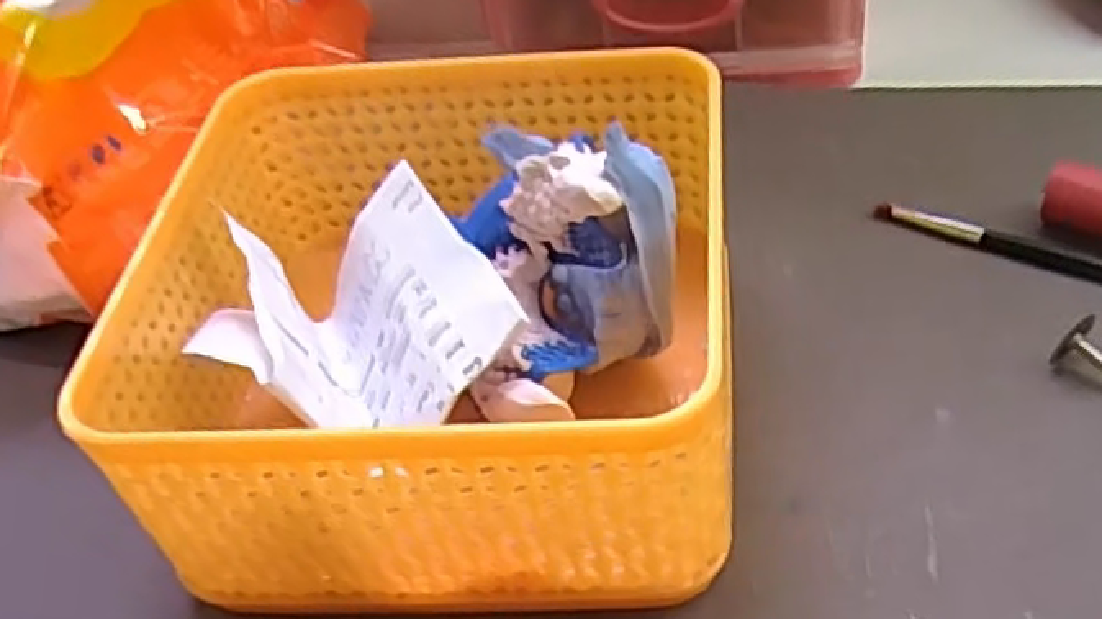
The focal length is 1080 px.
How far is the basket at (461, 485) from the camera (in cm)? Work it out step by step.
Edges: (58, 389), (733, 389)
Physical size: about 16.5 cm
Size in the image = 733 - 58 = 675 px
Distance from the camera = focal length * physical size / size in the image = 1080 * 16.5 / 675 = 26.4 cm
